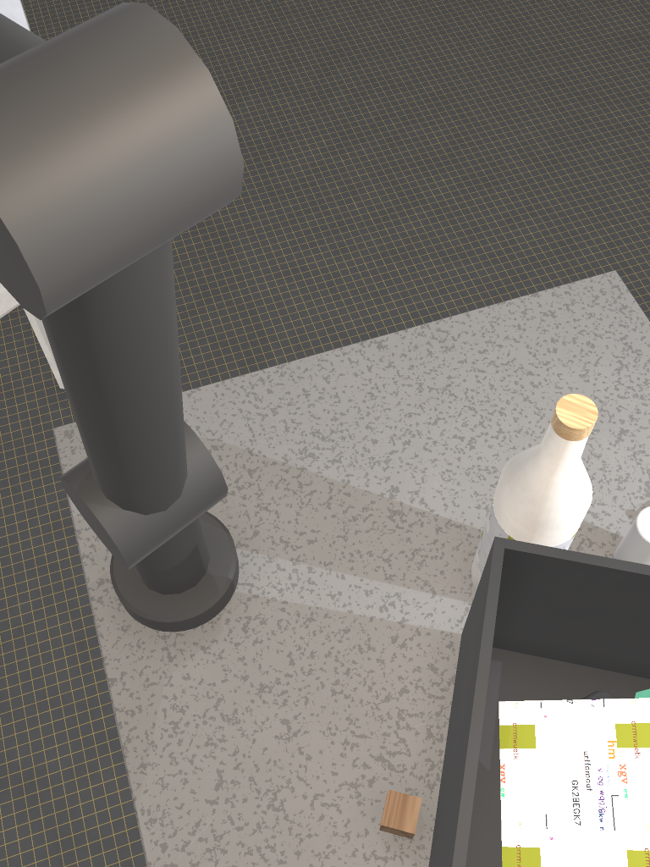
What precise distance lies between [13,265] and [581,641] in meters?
0.620

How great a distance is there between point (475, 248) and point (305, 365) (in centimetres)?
136.6

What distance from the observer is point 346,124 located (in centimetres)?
254.3

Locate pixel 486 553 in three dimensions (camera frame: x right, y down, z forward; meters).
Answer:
(0.147, 0.109, 0.835)

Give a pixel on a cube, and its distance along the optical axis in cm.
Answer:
[400, 814], 76.9 cm

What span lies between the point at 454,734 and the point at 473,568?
0.197 metres

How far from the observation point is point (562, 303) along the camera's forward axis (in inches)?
42.95

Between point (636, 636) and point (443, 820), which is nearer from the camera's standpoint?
point (443, 820)

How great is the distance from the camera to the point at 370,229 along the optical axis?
91.93 inches

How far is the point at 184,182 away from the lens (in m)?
0.371

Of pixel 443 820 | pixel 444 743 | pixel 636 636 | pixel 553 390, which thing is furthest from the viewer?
pixel 553 390

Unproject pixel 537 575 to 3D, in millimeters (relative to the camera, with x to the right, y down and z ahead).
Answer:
(166, 111, 715)

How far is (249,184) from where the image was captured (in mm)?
2425

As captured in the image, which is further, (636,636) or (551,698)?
(551,698)

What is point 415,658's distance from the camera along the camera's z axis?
86.8cm

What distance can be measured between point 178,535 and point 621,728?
1.245 ft

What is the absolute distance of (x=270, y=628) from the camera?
885 millimetres

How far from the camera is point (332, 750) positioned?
825mm
